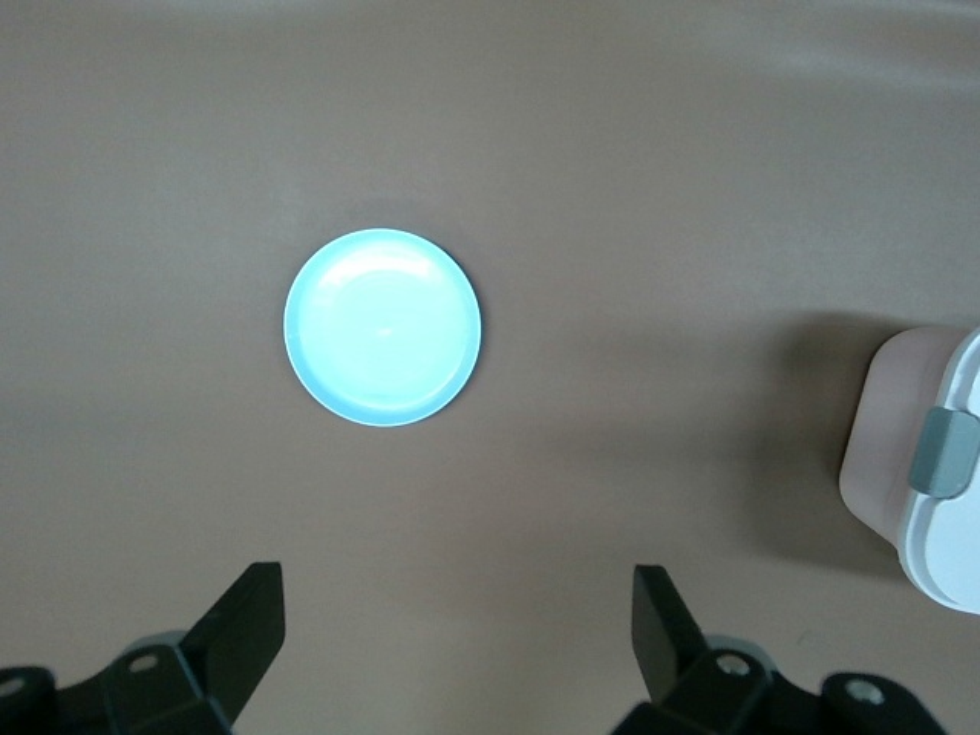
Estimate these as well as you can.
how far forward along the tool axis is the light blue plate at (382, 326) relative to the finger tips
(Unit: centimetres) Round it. 41 cm
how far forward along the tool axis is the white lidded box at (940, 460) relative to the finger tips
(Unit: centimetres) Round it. 26 cm
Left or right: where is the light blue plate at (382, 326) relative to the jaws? Left
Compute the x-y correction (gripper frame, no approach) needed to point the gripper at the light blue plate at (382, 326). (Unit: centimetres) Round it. 10 cm to the left; 7 cm up
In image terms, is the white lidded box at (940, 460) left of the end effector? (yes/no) No
